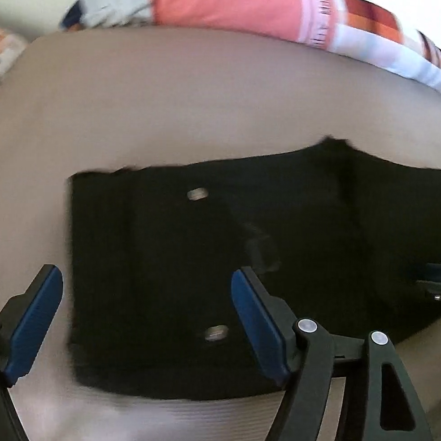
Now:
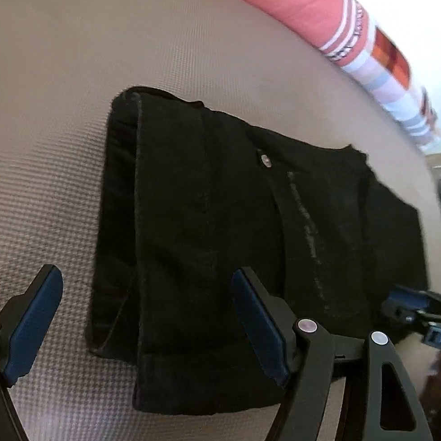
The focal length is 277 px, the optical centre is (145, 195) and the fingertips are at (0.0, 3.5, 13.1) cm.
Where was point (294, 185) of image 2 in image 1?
[233, 208]
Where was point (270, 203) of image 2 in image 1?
[205, 233]
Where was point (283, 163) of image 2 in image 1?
[225, 188]
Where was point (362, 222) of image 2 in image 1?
[350, 211]
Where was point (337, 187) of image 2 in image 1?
[306, 187]
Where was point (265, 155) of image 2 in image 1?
[200, 188]
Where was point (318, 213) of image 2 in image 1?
[278, 223]
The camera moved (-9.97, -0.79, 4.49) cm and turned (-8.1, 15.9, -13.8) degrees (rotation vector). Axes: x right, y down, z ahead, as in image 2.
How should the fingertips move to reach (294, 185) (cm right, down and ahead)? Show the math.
Match in image 1: (233, 208)
Lens distortion: too large to triangulate
Depth by eye ≈ 18.4 cm
Right of the camera ≈ 11.0 cm
Down from the camera ≈ -0.7 cm
Offset = (right, down, depth) - fingertips = (11.0, -0.7, 18.4) - (0.0, 3.5, 13.1) = (11.0, -4.2, 5.3) cm
Would the fingertips close on that exact spot? no
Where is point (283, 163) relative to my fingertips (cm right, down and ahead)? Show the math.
Match in image 1: (225, 188)
Lens distortion: too large to triangulate
Depth by eye ≈ 18.8 cm
Right of the camera ≈ 10.3 cm
Down from the camera ≈ -2.3 cm
Offset = (right, down, depth) - fingertips = (10.3, -2.3, 18.8) - (0.0, 3.5, 13.1) = (10.3, -5.8, 5.7) cm
Would the fingertips close on that exact spot? no
